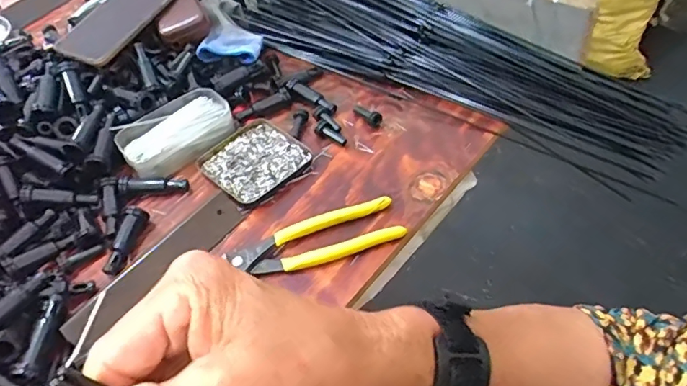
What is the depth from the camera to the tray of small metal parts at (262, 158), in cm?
55.1
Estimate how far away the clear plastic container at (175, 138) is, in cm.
56.2
